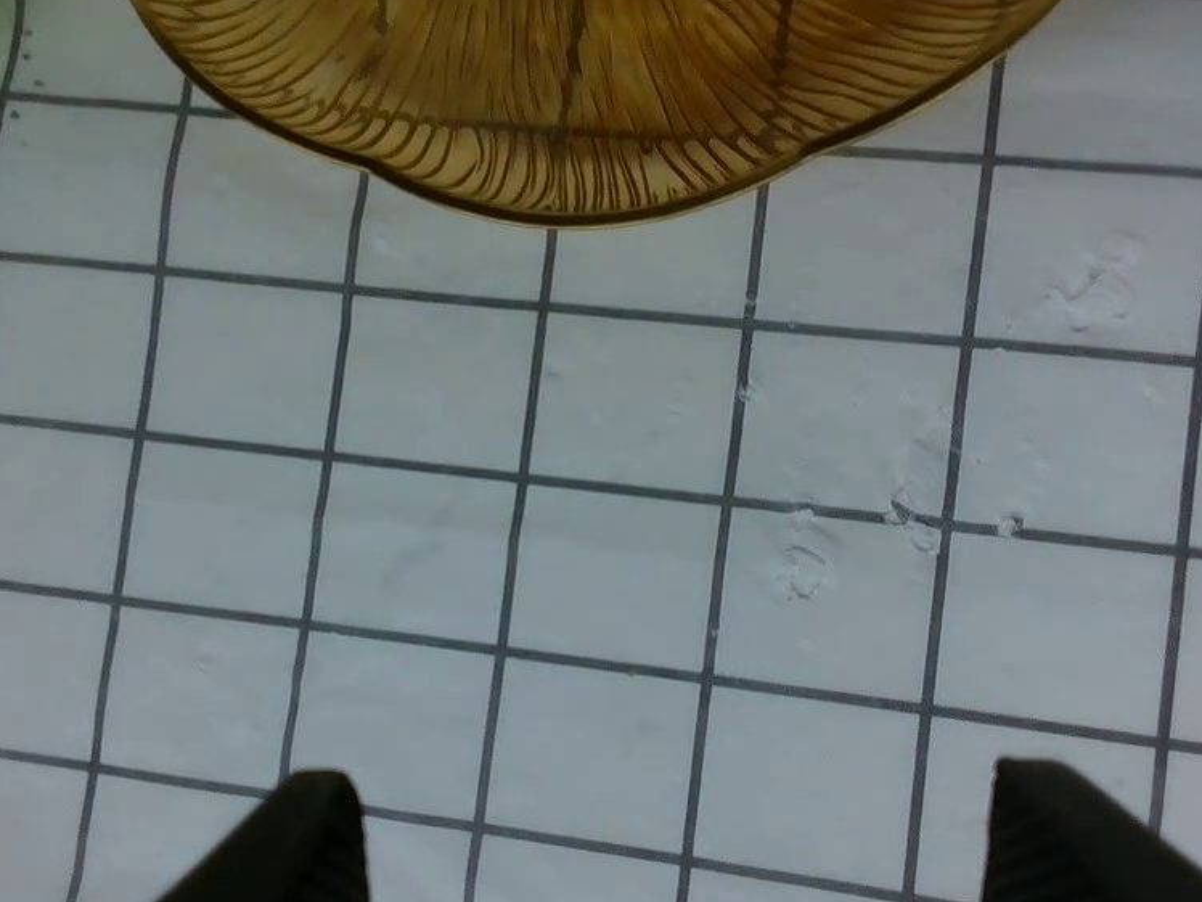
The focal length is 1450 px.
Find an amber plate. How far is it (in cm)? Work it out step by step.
Pixel: (564, 95)
Edge pixels: (172, 57), (995, 57)
Apparent size = 995 - 172 = 823 px
Physical size ~ 17.5 cm
Depth = focal length * physical size / apparent size = 1450 * 17.5 / 823 = 30.8 cm
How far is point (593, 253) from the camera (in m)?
0.336
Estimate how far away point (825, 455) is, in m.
0.322
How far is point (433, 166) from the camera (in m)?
0.318
